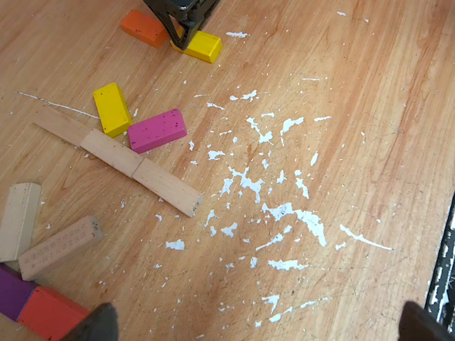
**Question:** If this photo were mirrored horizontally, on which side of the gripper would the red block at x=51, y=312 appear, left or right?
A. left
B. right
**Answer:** B

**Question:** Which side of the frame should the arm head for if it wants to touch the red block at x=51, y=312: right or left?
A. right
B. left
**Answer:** B

